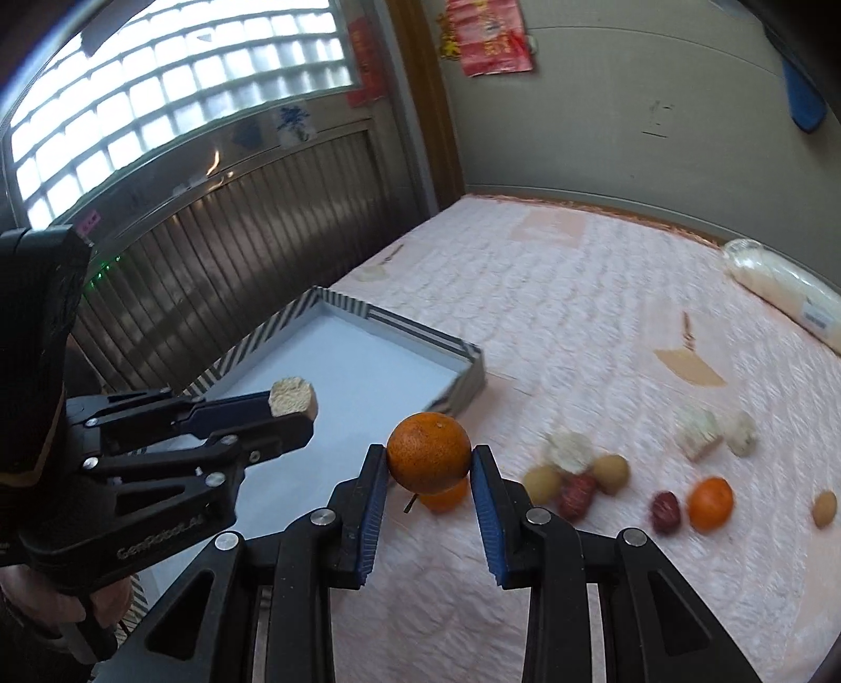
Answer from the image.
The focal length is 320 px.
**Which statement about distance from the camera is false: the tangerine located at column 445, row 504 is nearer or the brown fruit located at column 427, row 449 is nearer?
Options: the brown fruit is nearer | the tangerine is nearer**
the tangerine is nearer

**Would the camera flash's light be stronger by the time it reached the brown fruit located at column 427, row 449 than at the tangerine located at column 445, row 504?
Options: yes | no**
yes

